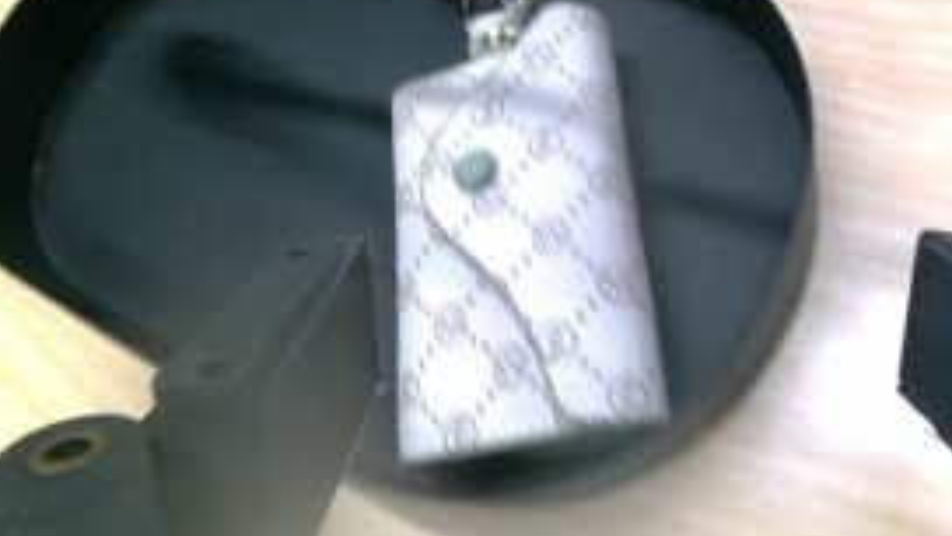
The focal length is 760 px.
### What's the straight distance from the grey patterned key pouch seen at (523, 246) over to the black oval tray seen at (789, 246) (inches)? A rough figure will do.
2 in

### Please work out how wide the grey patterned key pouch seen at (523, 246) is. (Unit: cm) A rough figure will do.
6 cm

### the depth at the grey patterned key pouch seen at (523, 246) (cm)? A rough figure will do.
17 cm

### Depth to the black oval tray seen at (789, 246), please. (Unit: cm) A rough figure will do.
15 cm

